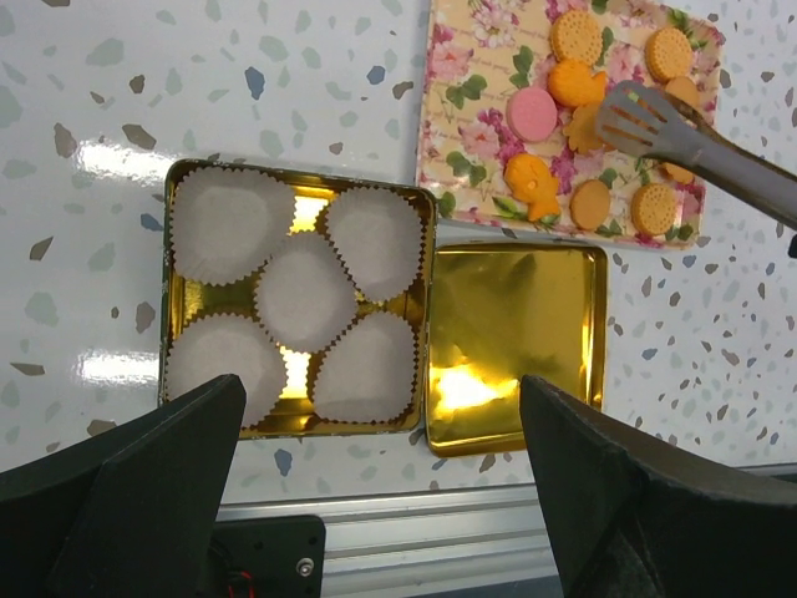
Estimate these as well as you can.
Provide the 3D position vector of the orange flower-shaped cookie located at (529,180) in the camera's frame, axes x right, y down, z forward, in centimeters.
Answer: 10.0, -10.0, 39.4
